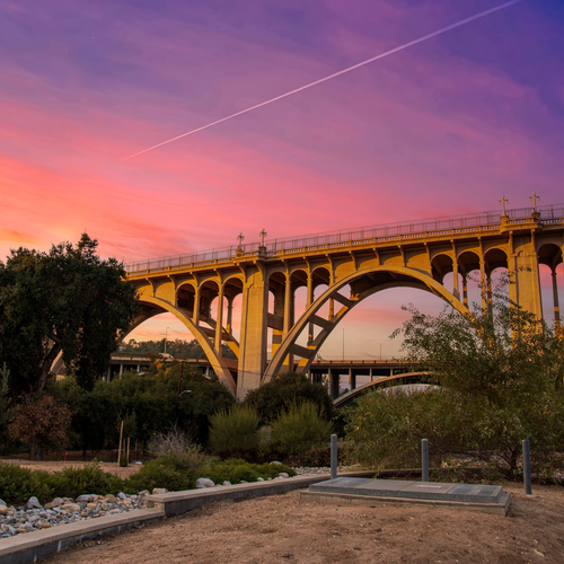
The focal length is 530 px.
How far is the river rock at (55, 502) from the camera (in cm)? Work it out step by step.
Edges: (44, 508), (63, 498)
True span ≈ 33.4 cm
Span in the image = √((63 - 44)² + (508 - 498)²) = 21 px
Distance from the camera = focal length · true span / span in the image = 530 · 33.4 / 21 = 843.0 cm
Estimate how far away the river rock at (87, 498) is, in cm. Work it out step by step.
Edges: (76, 498), (98, 498)
True span ≈ 37.5 cm
Span in the image = 98 - 76 = 22 px
Distance from the camera = focal length · true span / span in the image = 530 · 37.5 / 22 = 903.4 cm
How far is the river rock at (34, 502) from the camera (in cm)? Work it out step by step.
Edges: (26, 505), (41, 505)
True span ≈ 24.0 cm
Span in the image = 41 - 26 = 15 px
Distance from the camera = focal length · true span / span in the image = 530 · 24.0 / 15 = 848.0 cm
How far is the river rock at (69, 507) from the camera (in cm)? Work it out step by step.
Edges: (61, 507), (80, 507)
True span ≈ 30.1 cm
Span in the image = 80 - 61 = 19 px
Distance from the camera = focal length · true span / span in the image = 530 · 30.1 / 19 = 839.6 cm
